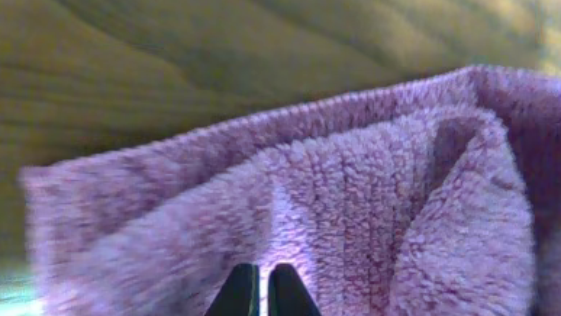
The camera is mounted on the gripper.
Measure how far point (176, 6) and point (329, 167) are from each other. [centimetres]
5.2 cm
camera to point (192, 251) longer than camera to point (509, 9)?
No
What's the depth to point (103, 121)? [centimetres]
9.7 cm
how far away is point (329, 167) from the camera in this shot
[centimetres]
11.7 cm
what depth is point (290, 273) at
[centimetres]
8.8 cm
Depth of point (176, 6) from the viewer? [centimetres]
10.0 cm
